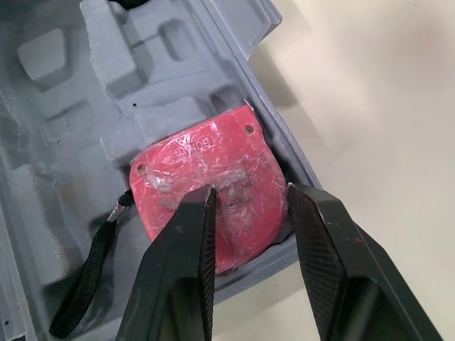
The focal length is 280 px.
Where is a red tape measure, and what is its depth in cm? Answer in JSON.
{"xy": [192, 167], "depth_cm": 10.5}
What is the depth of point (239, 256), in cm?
9.7
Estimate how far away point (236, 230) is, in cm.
9.9
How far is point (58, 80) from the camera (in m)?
0.14
